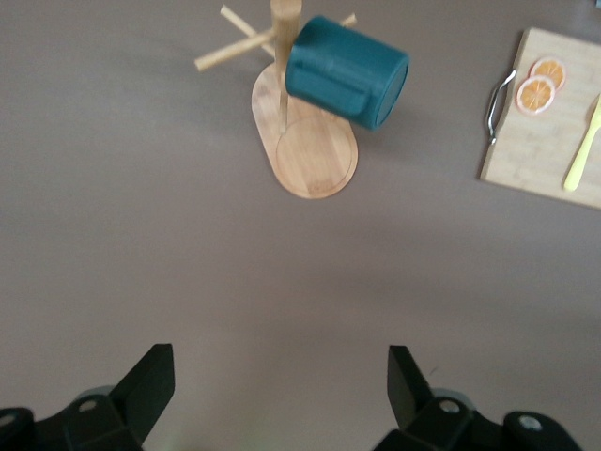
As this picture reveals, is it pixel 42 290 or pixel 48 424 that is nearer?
pixel 48 424

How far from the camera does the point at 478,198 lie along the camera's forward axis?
24.02 inches

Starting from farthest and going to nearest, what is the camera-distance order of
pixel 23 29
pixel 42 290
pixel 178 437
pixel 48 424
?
pixel 178 437 > pixel 42 290 > pixel 23 29 > pixel 48 424

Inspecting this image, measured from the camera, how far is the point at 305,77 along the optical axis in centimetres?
32.8

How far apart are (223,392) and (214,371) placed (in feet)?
0.142

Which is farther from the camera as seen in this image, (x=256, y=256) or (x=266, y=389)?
(x=266, y=389)

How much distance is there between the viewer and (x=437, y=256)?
62.4 centimetres

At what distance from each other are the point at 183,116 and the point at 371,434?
2.137 feet

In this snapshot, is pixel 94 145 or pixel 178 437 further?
pixel 178 437

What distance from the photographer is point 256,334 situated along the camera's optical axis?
0.631m

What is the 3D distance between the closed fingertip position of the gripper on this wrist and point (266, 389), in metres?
0.537

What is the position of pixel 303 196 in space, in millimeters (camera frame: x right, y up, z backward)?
(0, 52, -586)

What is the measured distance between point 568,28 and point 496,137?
0.200 meters

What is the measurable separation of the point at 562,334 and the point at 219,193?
26.19 inches

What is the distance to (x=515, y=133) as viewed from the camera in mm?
580

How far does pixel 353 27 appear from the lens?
0.554 m

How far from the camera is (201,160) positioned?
0.575m

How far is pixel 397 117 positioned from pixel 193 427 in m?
0.646

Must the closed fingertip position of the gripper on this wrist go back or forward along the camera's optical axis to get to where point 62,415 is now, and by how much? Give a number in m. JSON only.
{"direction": "back", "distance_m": 0.063}

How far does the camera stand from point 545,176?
0.595 m

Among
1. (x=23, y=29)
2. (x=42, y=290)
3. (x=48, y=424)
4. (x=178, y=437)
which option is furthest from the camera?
(x=178, y=437)

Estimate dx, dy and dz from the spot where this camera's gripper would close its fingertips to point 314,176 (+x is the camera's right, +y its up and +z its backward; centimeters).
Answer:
(2.7, 14.7, -41.5)

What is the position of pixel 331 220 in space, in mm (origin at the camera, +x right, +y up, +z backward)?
(45, 15, -603)

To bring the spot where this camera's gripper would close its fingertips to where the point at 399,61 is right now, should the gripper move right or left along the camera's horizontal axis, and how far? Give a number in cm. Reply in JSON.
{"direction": "right", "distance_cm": 9.5}

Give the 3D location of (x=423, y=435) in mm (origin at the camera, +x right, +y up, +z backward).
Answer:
(30, -52, -90)

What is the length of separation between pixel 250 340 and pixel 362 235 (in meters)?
0.265

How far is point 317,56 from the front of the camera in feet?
1.044
